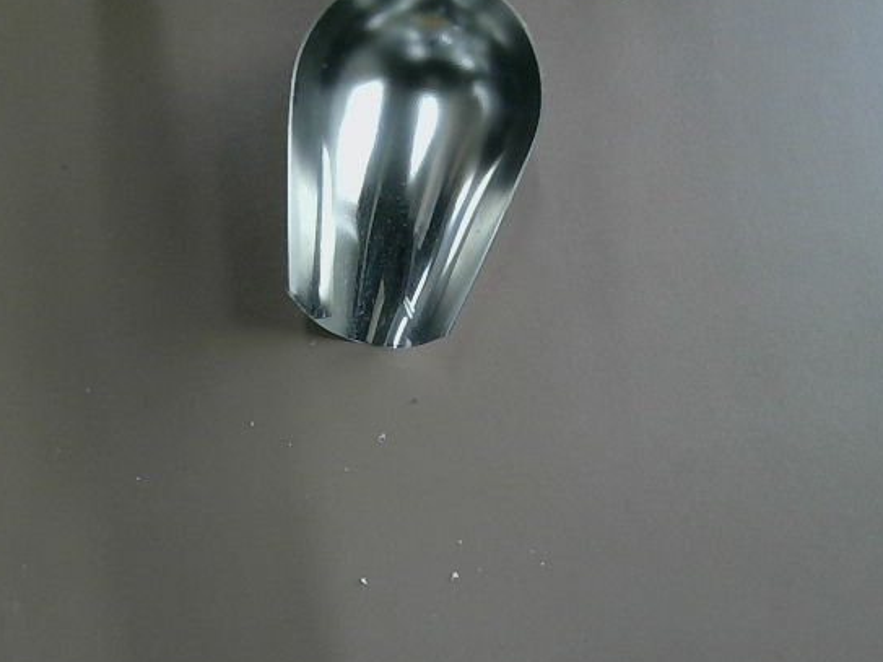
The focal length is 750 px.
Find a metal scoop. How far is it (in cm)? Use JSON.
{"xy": [408, 166], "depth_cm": 30.6}
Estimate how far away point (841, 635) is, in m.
0.33
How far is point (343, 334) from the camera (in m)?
0.32
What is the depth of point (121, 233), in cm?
32.8
